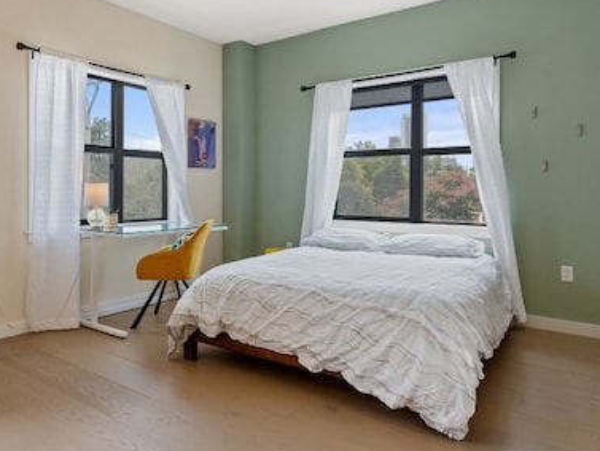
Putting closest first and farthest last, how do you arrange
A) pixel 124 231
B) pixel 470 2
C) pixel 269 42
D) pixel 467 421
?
pixel 467 421 → pixel 124 231 → pixel 470 2 → pixel 269 42

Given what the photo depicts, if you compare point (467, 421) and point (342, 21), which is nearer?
point (467, 421)

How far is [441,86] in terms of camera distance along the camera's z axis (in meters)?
4.26

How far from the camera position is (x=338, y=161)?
4597mm

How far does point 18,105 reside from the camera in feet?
10.1

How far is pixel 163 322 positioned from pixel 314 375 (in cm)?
148

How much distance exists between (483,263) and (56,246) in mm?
3041

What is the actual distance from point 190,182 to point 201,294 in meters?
2.05

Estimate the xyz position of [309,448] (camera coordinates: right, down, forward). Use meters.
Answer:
(0.02, 0.90, 2.04)

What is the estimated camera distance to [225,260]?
512 cm

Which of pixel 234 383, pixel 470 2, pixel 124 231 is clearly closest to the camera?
pixel 234 383

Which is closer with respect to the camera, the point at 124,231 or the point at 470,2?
the point at 124,231

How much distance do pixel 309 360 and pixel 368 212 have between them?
240cm

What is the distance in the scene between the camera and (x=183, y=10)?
12.9 ft

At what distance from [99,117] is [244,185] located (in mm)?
1761

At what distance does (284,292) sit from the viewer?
2.64 m

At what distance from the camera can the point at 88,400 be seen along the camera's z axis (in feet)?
7.47

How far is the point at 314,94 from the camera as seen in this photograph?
15.6ft

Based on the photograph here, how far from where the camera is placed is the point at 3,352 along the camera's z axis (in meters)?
2.81

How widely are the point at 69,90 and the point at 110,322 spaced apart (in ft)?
6.03

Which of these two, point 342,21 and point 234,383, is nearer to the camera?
point 234,383

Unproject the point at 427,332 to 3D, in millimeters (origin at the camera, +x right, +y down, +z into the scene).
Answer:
(549, 468, 2291)

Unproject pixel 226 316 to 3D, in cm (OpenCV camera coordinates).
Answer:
(-43, 52, 275)
